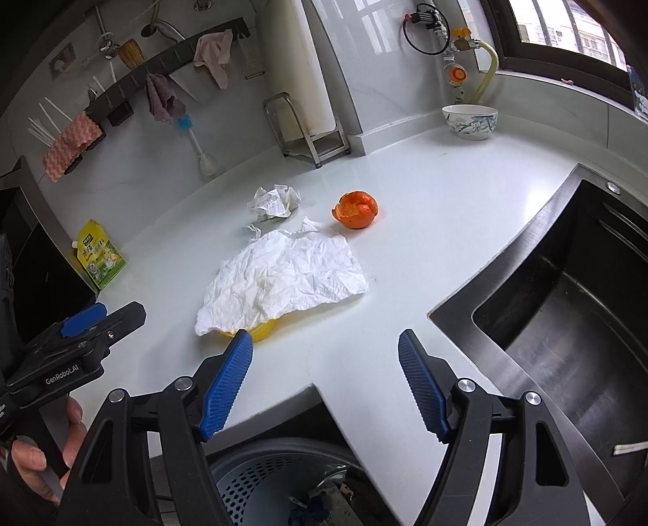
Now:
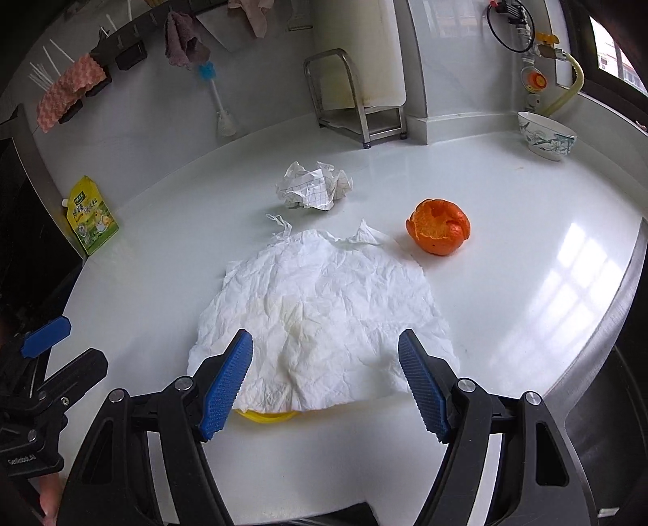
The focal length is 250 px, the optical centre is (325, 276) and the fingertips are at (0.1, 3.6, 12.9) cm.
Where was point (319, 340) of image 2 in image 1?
[275, 284]
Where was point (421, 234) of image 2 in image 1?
[341, 216]
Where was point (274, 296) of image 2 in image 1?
[249, 269]
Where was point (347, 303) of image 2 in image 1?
[295, 265]
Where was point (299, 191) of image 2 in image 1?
[263, 206]
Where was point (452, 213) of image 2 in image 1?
[360, 197]
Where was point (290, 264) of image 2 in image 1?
[260, 252]
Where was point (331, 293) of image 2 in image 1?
[285, 262]
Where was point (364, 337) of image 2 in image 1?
[304, 280]
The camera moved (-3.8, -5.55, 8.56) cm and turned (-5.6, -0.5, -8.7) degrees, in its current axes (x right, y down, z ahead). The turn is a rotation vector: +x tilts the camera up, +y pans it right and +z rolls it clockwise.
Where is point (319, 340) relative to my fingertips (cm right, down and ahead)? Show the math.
Same point in image 1: (275, 284)
Lens distortion: small
Corrected for the turn = (275, 284) rotated by (5.6, 0.5, 8.7) degrees = (278, 252)
Shift in y = 252 - 340 = -88 px
Pixels from centre = 252 - 276 = -24 px
Depth = (focal length * move down - pixels from centre * move ahead) / shift = (250 * (-5.55) - (-24) * 8.56) / (-88) = (-1387.5 - (-205.44)) / (-88) = -1182.06 / (-88) = 13.4 cm
Right of the camera ~ -0.3 cm
Down from the camera ~ 3.6 cm
Offset = (right, down, depth) - fingertips = (-0.3, 3.6, 13.4) - (0.1, 3.6, 12.9) = (-0.4, 0.0, 0.5) cm
Is that point where the fingertips would close? yes
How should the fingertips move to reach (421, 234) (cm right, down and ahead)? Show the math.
Same point in image 1: (341, 216)
Lens distortion: too large to triangulate
Depth ~ 16.8 cm
Right of the camera ~ 6.9 cm
Down from the camera ~ -3.0 cm
Offset = (right, down, depth) - fingertips = (6.9, -3.0, 16.8) - (0.1, 3.6, 12.9) = (6.8, -6.6, 3.9) cm
Is that point where the fingertips would close? no
